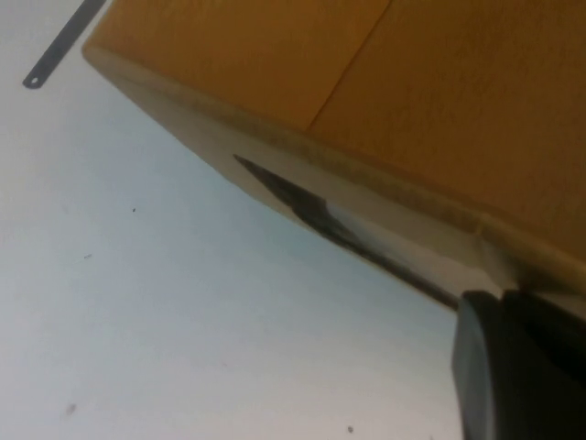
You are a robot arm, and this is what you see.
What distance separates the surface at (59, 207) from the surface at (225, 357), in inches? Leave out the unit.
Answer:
8.5
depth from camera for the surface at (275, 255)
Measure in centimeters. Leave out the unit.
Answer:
41.4
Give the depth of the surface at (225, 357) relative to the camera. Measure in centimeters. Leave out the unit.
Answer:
38.7
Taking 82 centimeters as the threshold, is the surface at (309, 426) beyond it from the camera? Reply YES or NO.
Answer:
NO.
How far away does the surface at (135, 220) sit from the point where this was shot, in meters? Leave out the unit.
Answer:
0.463
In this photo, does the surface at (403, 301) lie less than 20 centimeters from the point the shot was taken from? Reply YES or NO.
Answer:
NO.
